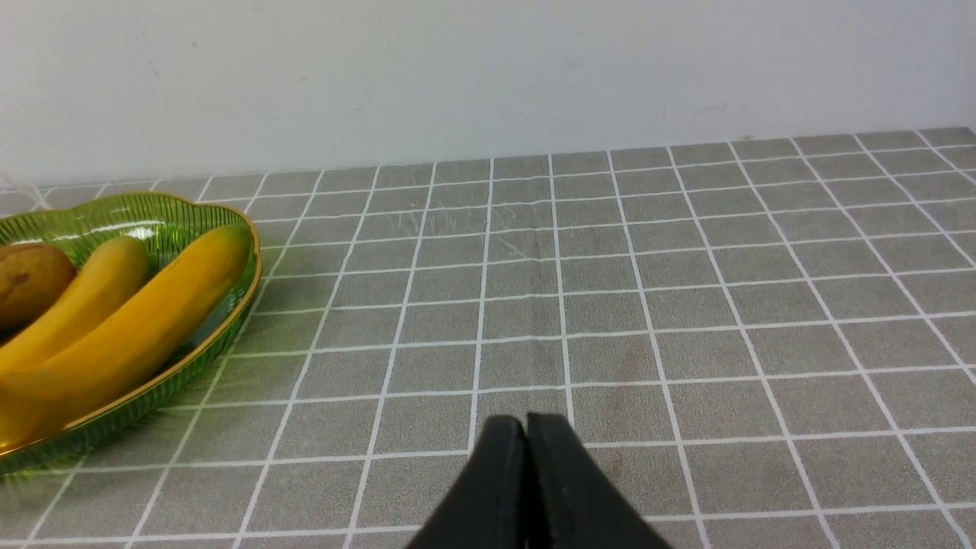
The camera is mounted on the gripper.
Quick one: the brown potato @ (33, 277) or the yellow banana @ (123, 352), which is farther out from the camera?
brown potato
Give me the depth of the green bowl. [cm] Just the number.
45.5
